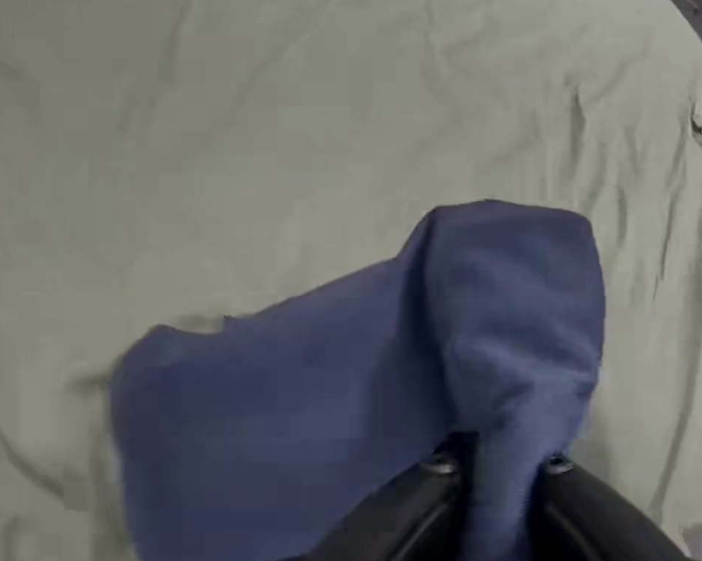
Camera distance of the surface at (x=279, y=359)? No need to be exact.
Its depth is about 207 mm.

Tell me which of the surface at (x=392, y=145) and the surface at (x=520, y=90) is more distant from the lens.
My answer is the surface at (x=520, y=90).

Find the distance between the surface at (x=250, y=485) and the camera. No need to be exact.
Estimated at 186 mm.

